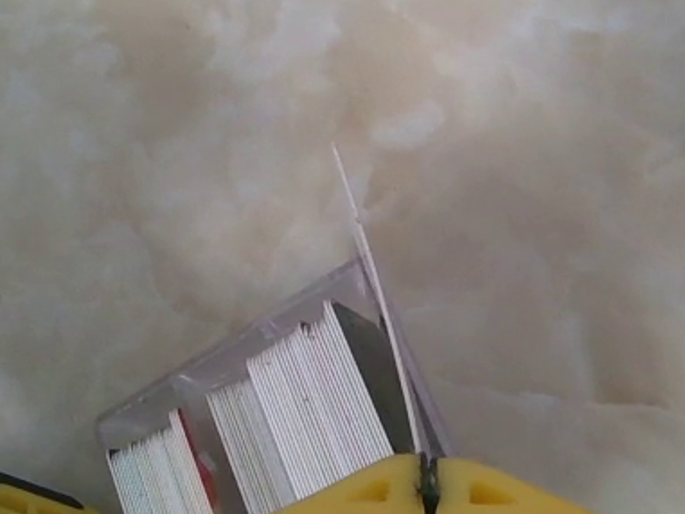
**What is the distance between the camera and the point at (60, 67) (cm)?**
approx. 29.5 cm

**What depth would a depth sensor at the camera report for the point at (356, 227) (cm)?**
approx. 23.7 cm

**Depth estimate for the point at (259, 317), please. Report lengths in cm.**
approx. 24.2 cm

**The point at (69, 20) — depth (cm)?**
approx. 29.7 cm

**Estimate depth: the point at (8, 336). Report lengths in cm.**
approx. 28.7 cm

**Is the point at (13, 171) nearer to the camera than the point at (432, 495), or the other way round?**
the point at (432, 495)

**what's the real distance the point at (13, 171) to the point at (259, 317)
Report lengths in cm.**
approx. 12.9 cm

